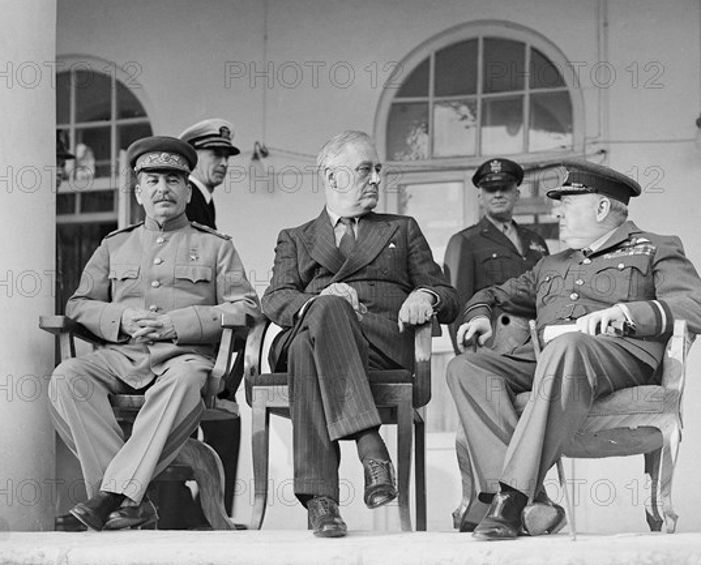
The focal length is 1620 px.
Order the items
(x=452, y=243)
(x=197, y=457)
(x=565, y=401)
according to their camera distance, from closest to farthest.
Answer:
(x=565, y=401) < (x=197, y=457) < (x=452, y=243)

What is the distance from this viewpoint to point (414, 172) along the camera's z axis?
8964 millimetres

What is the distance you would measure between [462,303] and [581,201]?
1.65 m

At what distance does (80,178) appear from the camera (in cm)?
943

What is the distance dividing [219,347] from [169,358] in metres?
0.19

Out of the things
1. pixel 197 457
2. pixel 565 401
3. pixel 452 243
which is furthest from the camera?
pixel 452 243

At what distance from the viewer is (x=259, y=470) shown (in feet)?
19.2

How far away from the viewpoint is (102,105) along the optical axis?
9393mm

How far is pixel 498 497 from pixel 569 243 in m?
1.18

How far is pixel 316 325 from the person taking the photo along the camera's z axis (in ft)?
18.0

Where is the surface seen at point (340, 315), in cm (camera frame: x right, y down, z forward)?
(-4, 11, 550)

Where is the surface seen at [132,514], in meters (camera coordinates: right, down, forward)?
(-0.75, 0.80, 5.58)

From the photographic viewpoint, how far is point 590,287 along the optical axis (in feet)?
18.8

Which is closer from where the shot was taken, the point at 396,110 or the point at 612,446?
the point at 612,446

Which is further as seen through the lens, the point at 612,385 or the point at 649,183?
the point at 649,183

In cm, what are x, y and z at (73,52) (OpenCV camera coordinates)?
(-160, -132, 932)

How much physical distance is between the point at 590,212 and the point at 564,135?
301cm

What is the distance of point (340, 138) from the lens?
6.08 meters

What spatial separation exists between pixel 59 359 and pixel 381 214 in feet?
4.56

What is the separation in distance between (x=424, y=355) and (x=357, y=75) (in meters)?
3.44

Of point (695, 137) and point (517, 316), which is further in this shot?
point (695, 137)

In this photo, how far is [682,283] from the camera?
5.57 m

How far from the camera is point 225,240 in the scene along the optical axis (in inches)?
253
